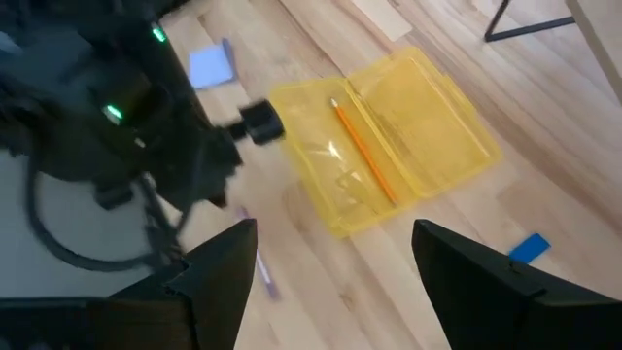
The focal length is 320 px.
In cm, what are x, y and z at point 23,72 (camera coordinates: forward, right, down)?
(15.7, -14.3, -5.3)

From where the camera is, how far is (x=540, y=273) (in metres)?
0.07

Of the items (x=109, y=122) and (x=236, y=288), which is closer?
(x=236, y=288)

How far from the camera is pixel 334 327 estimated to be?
38.3 cm

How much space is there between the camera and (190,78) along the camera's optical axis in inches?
20.65

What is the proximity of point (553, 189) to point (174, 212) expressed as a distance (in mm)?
509

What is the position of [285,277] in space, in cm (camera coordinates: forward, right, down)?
(40.8, -3.0, 12.9)

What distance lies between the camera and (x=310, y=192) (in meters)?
0.44

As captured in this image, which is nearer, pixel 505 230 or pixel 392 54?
pixel 505 230

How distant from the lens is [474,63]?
0.46m

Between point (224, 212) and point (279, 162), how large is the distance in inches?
4.10

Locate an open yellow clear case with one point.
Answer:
(390,146)

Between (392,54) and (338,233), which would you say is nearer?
(338,233)

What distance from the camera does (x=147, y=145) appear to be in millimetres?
209

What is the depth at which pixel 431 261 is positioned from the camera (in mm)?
93

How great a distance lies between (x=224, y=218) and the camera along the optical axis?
0.44 metres

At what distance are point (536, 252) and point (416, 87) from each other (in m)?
0.26

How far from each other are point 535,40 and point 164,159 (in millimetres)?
528
